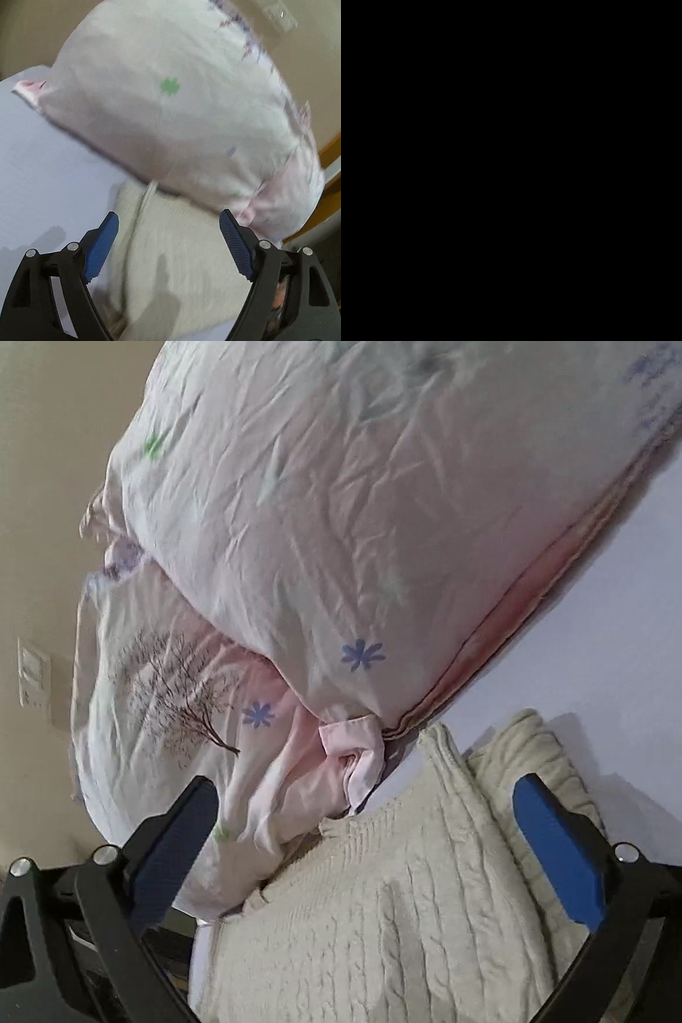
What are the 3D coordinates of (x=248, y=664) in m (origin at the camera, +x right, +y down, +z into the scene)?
(-0.077, -0.014, 0.291)

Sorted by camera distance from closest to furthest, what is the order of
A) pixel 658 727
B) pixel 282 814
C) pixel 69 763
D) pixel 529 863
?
pixel 658 727 → pixel 529 863 → pixel 282 814 → pixel 69 763

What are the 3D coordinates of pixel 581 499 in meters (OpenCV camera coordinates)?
(0.131, -0.102, 0.144)

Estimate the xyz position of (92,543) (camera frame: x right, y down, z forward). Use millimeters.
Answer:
(-319, -172, 344)

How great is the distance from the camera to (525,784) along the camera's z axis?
97mm

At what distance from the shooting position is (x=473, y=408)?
120 mm

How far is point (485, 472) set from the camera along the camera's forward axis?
0.454 feet

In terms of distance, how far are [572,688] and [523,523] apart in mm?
88

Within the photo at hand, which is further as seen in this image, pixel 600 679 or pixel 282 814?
pixel 282 814

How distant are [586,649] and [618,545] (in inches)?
2.64

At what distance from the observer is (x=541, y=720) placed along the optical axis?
14.6 cm

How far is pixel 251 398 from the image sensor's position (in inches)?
5.38

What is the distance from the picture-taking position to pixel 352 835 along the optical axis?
0.243 meters

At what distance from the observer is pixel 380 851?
0.671 feet

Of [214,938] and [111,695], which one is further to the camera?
[214,938]

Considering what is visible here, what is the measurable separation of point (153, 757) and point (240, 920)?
25.8 cm

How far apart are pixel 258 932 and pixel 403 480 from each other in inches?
16.61

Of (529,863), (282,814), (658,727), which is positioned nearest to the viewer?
(658,727)

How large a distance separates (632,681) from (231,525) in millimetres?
212

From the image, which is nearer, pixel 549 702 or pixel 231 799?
pixel 549 702

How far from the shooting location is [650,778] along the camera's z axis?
84 mm

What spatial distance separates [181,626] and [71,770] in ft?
1.737

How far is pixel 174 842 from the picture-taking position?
0.257ft
